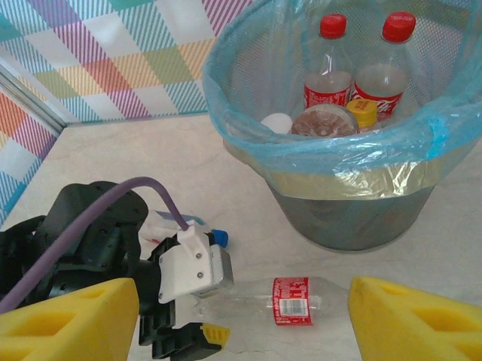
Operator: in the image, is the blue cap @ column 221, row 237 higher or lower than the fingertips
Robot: higher
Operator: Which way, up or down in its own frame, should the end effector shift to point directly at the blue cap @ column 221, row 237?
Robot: down
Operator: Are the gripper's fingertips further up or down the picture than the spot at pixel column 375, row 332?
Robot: up
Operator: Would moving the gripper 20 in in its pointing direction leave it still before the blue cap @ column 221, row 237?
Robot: no
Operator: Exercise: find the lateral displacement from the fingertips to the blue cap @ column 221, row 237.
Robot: 2.8 cm left
